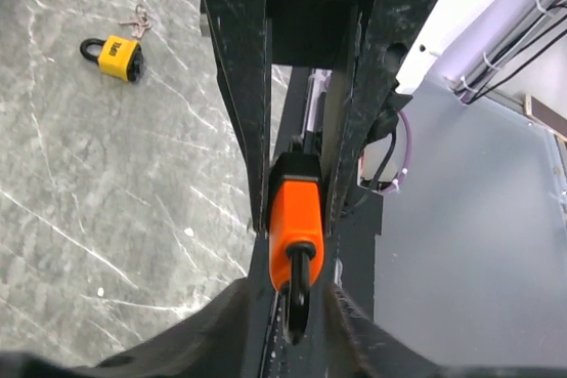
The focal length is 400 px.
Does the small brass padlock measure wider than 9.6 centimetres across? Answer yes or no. no
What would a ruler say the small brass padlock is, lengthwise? 7.5 centimetres
